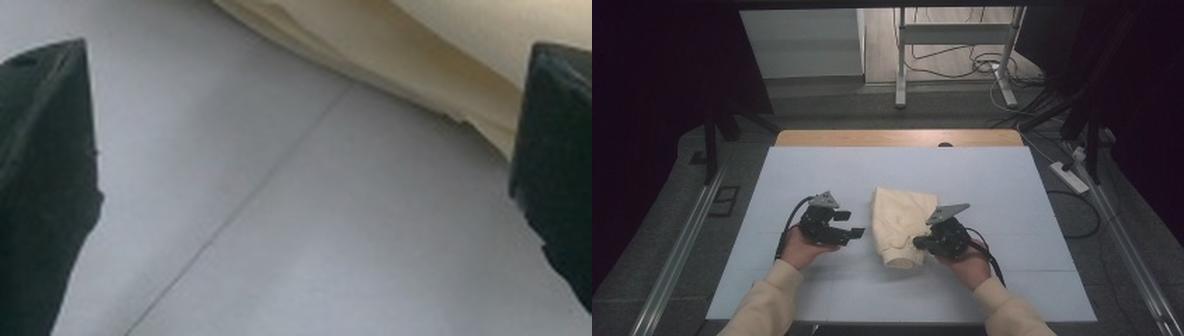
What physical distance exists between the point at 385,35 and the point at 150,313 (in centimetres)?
7.9

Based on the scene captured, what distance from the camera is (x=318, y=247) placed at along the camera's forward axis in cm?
16.4

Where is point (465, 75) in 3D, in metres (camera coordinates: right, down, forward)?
(0.038, -0.021, 0.166)

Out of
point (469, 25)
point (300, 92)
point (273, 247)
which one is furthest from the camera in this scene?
point (300, 92)

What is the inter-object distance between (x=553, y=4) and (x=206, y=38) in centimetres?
8.5

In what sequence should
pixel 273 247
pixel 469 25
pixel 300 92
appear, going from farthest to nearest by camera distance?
pixel 300 92 > pixel 273 247 > pixel 469 25

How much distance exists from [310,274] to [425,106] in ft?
0.180

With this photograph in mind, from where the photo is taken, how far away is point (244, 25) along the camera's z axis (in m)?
0.188

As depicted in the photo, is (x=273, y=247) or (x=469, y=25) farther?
(x=273, y=247)

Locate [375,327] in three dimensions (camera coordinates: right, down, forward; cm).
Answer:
(1.7, 3.4, 15.9)

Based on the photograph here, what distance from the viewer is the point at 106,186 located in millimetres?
158

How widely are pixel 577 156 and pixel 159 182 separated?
93 mm

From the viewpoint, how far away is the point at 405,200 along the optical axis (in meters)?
0.175

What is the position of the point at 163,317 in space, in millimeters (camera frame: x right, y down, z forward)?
(-27, 31, 148)

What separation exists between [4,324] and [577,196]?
0.074 m

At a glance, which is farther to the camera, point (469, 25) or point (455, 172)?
point (455, 172)

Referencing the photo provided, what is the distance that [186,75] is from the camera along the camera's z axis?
0.579ft

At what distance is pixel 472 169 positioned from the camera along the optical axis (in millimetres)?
185

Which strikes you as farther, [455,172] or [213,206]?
[455,172]

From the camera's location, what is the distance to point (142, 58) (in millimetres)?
176

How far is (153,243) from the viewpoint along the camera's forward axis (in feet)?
0.508

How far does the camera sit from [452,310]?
0.165 m
